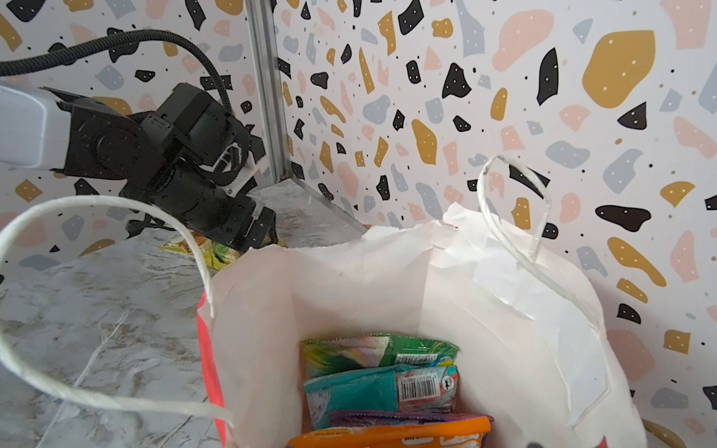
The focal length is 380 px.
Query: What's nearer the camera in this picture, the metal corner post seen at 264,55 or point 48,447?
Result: point 48,447
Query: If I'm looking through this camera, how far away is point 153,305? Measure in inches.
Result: 21.8 inches
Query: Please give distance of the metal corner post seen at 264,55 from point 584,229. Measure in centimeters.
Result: 59.6 centimeters
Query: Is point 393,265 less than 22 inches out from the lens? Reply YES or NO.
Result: YES
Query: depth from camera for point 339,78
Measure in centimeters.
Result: 63.5 centimeters
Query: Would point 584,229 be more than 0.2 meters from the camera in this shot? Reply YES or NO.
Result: YES
